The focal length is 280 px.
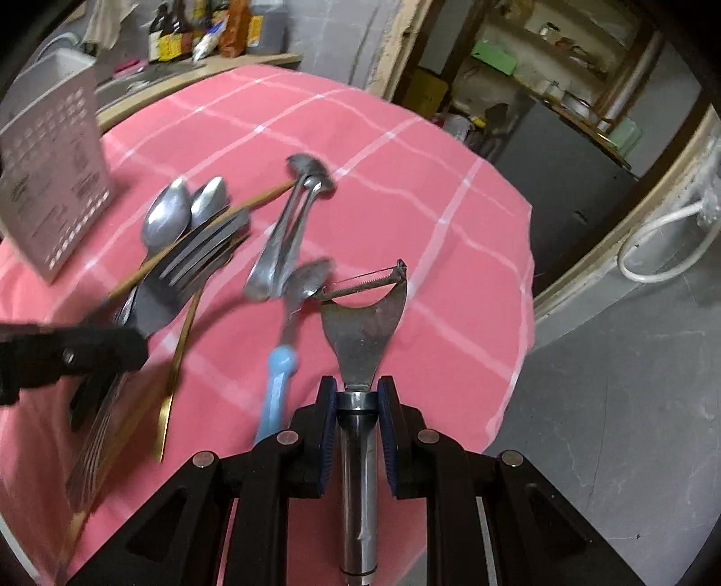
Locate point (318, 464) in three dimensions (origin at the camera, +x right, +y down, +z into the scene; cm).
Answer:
(-1.1, 4.2, 6.9)

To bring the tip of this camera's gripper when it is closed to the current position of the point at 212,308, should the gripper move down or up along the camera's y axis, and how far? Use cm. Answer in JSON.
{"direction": "up", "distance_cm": 4.0}

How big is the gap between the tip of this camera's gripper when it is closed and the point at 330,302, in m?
0.047

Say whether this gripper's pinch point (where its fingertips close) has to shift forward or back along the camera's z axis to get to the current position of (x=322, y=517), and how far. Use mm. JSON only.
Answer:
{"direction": "back", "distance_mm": 21}

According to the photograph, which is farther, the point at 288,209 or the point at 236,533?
the point at 288,209

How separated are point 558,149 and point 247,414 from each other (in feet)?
3.424

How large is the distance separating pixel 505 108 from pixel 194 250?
4.952ft

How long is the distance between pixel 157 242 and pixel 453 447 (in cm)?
19.8

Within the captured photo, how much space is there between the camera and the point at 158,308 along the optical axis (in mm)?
127

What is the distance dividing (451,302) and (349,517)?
0.147 m

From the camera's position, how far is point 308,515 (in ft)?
0.351

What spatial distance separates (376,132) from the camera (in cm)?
26.6

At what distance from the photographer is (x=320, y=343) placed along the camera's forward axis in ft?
0.487

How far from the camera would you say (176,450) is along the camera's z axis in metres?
0.105

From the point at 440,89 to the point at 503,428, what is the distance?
1.529 meters

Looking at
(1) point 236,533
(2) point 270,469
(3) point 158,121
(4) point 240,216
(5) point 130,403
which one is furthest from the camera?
(3) point 158,121

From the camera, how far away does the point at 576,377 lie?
55.0 centimetres

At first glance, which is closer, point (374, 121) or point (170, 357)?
point (170, 357)

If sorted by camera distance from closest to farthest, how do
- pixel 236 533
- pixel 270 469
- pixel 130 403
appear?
pixel 236 533, pixel 270 469, pixel 130 403

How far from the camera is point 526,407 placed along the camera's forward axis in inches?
27.64

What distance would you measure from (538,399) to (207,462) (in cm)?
86.7

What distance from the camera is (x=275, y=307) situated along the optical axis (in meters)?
0.154

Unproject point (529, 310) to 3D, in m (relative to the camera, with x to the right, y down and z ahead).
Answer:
(0.157, -0.004, 0.216)

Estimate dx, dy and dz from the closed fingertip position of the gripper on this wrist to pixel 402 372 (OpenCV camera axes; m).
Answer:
(0.025, -0.004, 0.023)

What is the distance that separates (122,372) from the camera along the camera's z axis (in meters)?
0.080

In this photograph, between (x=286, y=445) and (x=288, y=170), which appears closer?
(x=286, y=445)

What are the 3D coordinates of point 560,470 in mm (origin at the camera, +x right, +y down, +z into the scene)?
(461, 351, 420)
